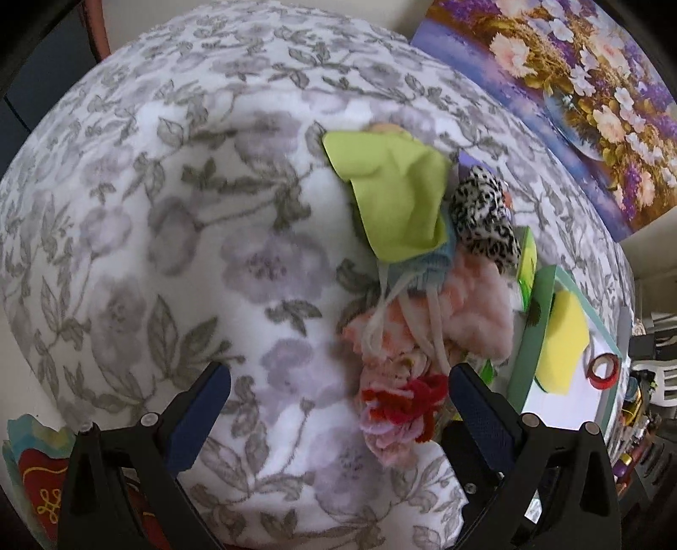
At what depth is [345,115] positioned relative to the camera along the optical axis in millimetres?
205

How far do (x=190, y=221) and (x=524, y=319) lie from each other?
0.307m

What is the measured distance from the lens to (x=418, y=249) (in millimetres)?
147

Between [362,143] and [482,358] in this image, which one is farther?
[362,143]

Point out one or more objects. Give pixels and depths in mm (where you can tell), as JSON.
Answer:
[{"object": "floral bed cover", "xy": [211, 220], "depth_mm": 167}, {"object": "red yarn", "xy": [405, 400], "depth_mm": 116}, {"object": "red tape roll", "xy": [603, 372]}]

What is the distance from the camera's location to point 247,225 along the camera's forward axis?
0.172 meters

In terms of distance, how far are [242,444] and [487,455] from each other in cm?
14.7

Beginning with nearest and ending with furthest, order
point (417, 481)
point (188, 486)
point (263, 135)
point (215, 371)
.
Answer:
1. point (215, 371)
2. point (188, 486)
3. point (417, 481)
4. point (263, 135)

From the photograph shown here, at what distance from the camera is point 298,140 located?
193mm

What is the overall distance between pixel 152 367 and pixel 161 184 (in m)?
0.142

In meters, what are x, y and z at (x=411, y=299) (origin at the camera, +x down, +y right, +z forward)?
(0.005, 0.045, 0.155)

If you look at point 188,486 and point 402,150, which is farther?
point 402,150

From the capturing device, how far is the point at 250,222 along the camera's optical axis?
0.173 m

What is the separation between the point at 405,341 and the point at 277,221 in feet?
0.389

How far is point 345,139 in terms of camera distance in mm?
182

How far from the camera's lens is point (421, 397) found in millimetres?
126

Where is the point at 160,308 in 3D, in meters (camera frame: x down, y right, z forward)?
(0.012, -0.123, 0.150)

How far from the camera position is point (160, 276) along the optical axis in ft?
0.502
